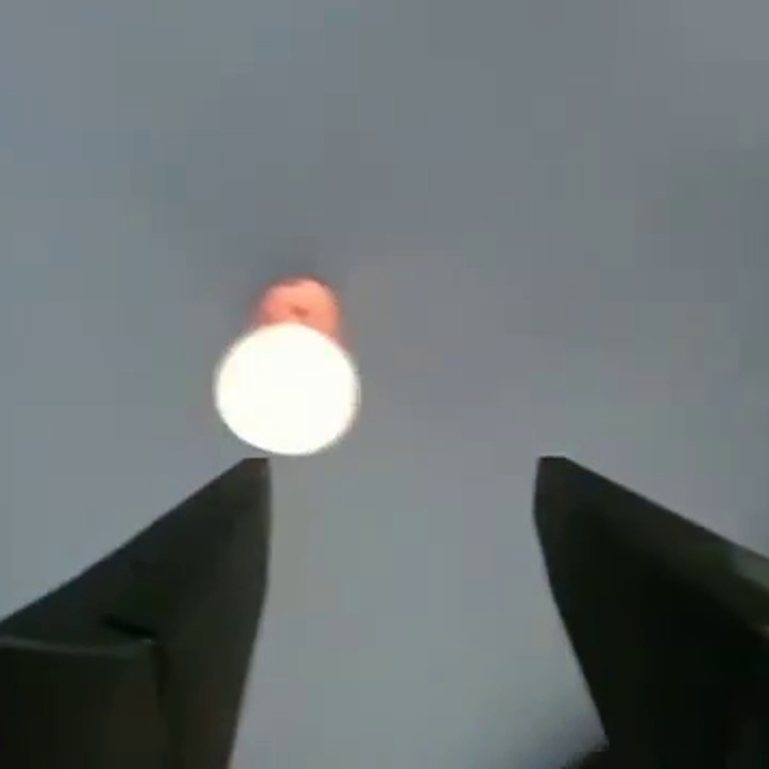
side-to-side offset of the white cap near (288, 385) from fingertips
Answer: left: 2.4 cm
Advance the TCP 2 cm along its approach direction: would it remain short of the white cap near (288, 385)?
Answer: yes
